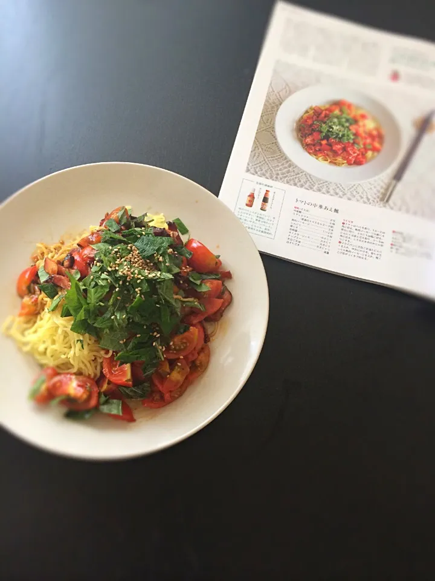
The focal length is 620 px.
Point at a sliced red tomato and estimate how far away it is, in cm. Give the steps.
Location: (74, 391)
Endpoints: (48, 382), (98, 399)
Size in the image = sqrt((98 - 48)**2 + (399 - 382)**2) = 53 px
Actual size ~ 4.5 cm
Depth = focal length * actual size / size in the image = 620 * 4.5 / 53 = 52.6 cm
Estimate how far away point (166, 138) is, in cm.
67.8
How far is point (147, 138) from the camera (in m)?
0.677
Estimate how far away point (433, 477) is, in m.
0.581
